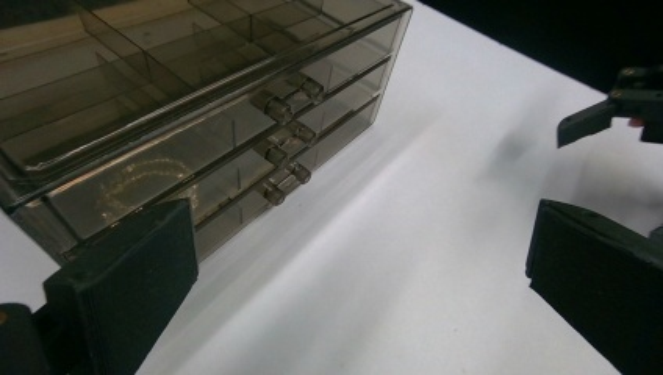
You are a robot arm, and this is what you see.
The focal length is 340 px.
Which is nearest the camera out of point (444, 213) and the box at pixel (196, 102)? the box at pixel (196, 102)
Judging from the image, how far is the box at pixel (196, 102) from point (540, 67)? 44.7 cm
Between point (385, 25) and point (540, 67), which is nearer the lens? point (385, 25)
In this image, is point (141, 266) over 13 cm away from the camera? no
Let me know the depth of point (371, 264). 22.1 cm
Which of these is closer to the viewer: point (507, 305) or point (136, 141)? point (136, 141)
